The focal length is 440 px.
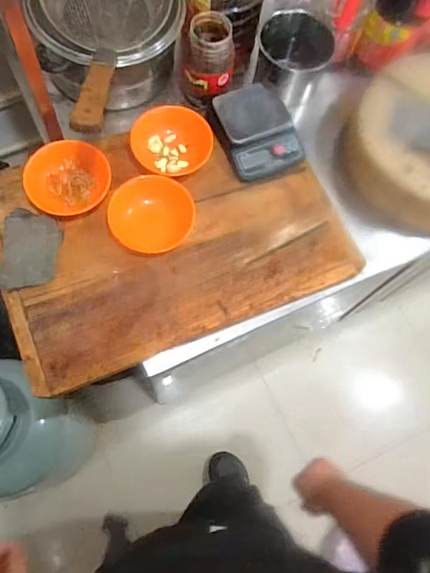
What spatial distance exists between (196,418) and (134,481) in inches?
12.73

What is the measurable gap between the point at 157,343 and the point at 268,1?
2.525 ft

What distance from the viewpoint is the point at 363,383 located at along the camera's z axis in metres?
1.839

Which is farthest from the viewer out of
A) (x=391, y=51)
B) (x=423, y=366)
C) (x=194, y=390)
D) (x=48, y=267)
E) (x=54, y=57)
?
(x=423, y=366)

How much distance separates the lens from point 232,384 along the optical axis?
1.659 metres

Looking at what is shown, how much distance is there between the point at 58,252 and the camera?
0.797 metres

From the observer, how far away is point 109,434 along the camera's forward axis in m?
1.517

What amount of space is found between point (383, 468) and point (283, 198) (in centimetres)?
146.1

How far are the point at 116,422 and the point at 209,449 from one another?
0.376m

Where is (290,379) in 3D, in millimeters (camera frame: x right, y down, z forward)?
(294, 371, 1708)

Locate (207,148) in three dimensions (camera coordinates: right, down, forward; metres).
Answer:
(-0.018, -0.263, 0.870)

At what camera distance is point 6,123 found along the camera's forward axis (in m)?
1.477

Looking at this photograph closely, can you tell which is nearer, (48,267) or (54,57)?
(48,267)

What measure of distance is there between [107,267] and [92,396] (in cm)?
82.7

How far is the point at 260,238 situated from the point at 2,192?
1.639 feet

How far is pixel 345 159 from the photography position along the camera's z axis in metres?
1.043

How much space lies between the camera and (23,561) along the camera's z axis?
57.6 cm

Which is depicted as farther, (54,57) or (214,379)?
(214,379)

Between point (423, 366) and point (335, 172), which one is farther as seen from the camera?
point (423, 366)

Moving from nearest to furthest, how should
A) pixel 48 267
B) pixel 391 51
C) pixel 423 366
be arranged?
pixel 48 267 → pixel 391 51 → pixel 423 366

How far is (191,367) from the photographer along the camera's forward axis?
5.338 ft

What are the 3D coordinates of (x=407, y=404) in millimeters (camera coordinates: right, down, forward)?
(812, 504, 1858)

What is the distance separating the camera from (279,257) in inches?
32.86
